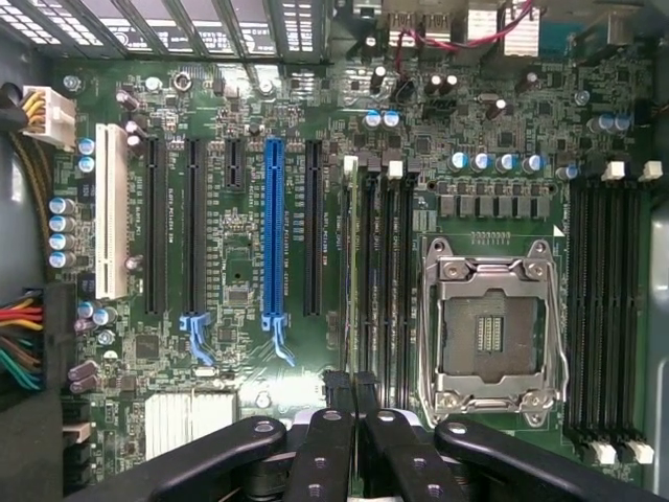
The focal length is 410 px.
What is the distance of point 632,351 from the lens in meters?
0.223

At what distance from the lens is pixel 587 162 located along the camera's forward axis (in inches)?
8.26

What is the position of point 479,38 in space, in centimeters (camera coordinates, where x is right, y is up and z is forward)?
(6.8, 10.2, 19.1)

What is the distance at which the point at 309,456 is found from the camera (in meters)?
0.087

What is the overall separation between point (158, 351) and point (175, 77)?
0.144 metres

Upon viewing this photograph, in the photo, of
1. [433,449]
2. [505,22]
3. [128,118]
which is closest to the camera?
[433,449]

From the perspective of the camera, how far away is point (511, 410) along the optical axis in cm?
22.0

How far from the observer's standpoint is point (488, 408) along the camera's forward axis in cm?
21.9

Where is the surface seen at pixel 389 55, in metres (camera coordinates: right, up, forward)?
(0.029, 0.105, 0.214)

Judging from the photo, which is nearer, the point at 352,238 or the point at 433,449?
the point at 433,449

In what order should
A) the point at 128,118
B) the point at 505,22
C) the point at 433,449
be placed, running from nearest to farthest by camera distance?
the point at 433,449
the point at 505,22
the point at 128,118

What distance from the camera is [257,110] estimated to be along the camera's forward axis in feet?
0.707

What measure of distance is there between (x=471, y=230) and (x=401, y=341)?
0.070 meters

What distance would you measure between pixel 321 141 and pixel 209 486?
0.164 metres

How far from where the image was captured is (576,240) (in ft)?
0.722

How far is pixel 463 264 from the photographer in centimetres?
21.8

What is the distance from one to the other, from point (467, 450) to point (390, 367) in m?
0.128

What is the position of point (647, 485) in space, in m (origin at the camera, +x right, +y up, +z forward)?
(0.175, -0.128, 0.227)

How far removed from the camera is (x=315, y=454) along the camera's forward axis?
0.088 m

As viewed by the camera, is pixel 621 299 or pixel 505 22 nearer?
pixel 505 22

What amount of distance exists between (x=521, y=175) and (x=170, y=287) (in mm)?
196

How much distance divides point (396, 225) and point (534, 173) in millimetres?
81
